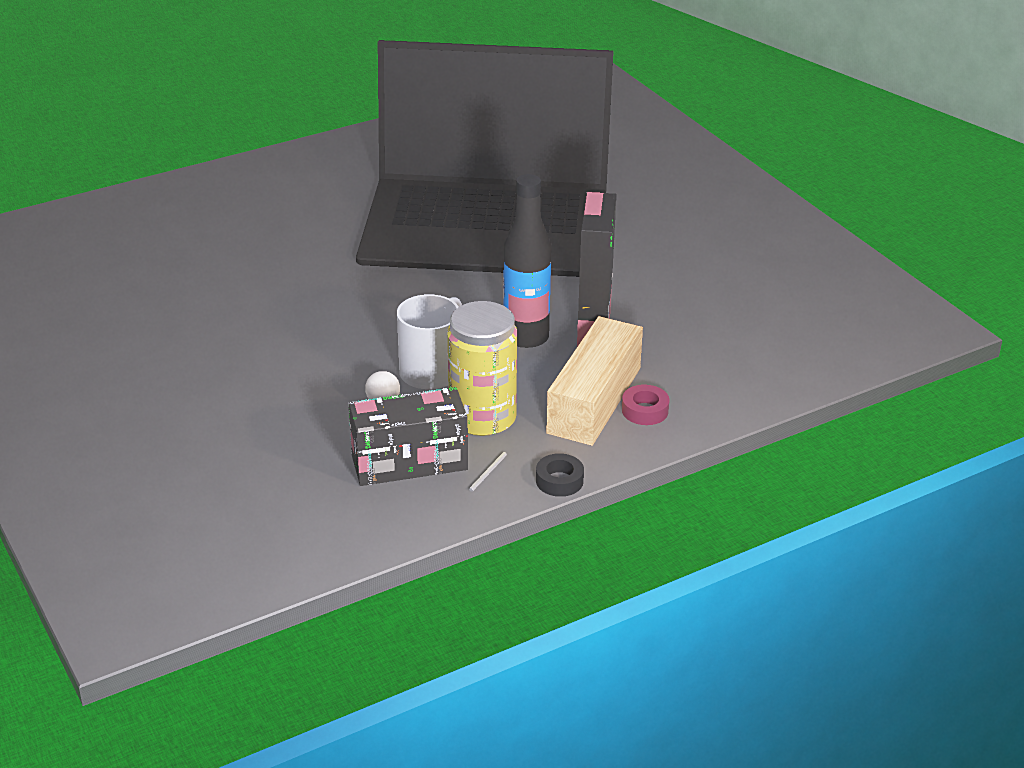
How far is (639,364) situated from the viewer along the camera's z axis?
6.936 feet

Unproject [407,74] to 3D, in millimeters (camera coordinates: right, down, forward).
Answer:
(-151, -449, 2413)

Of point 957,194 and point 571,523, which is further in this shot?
point 957,194

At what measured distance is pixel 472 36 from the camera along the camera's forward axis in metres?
5.108

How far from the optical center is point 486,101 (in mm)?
2420

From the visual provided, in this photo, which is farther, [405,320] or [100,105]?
[100,105]

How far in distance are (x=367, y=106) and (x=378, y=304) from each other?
259.6 cm

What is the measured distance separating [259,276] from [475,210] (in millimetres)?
335

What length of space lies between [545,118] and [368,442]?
727mm

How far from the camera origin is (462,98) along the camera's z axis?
7.944 feet

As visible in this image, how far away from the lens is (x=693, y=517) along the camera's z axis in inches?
130.64

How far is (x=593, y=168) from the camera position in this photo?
245.0 cm

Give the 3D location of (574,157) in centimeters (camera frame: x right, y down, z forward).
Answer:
(9.2, -33.3, 244.5)

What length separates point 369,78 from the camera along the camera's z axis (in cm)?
487.2

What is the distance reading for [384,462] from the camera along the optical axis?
1.919 meters

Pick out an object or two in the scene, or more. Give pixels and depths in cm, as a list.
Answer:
- ball (382,385): 202.8 cm
- mug (424,340): 204.0 cm

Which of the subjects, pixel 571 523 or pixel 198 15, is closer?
pixel 571 523

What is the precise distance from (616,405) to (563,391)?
0.352 ft
